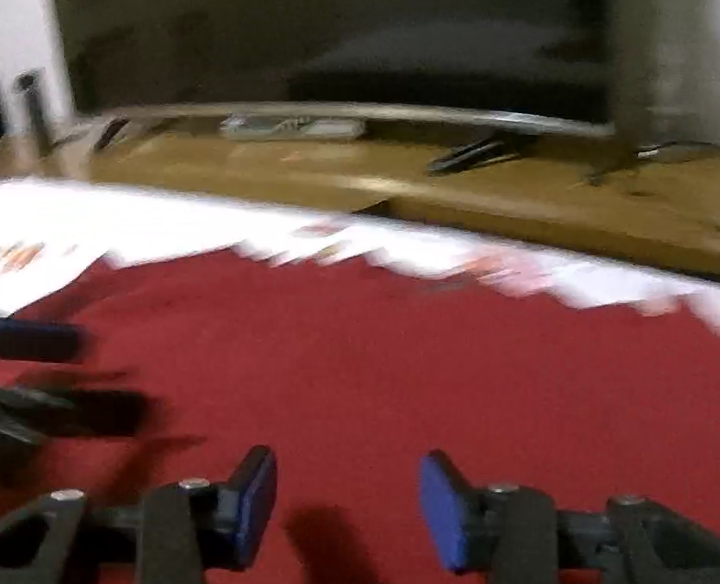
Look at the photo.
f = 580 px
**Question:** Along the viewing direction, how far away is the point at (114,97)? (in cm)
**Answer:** 115.3 centimeters

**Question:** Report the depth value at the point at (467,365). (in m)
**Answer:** 0.259 meters

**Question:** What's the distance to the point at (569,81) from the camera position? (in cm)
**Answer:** 70.9 centimeters

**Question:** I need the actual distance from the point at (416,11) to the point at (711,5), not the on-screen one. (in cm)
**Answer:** 49.9 centimeters

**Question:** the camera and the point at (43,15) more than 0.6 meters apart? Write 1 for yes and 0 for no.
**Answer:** 1

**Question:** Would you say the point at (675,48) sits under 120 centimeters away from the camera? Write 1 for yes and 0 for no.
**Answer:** 1

